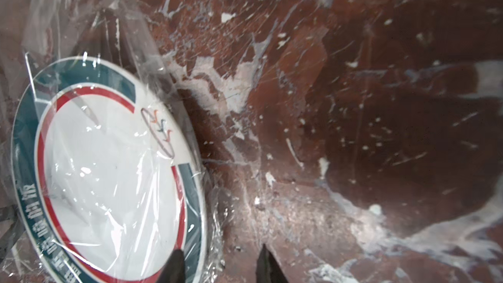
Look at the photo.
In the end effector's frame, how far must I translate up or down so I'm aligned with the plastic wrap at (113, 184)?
Down: 3.9 cm.
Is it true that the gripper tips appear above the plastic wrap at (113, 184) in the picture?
Nope.
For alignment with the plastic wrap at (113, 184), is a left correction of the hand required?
Yep.
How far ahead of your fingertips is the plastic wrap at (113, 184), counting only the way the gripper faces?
8.3 cm.
